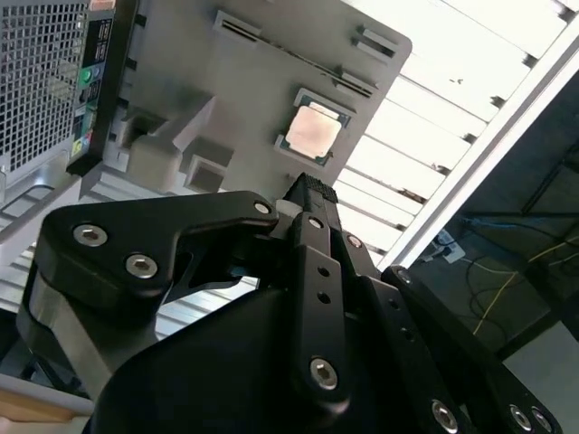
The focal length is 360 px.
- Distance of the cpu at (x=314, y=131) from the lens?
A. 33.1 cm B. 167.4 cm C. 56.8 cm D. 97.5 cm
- A
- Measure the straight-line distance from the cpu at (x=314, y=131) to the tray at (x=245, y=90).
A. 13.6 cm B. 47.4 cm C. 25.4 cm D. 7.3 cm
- D
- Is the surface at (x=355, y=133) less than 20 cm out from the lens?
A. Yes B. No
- B
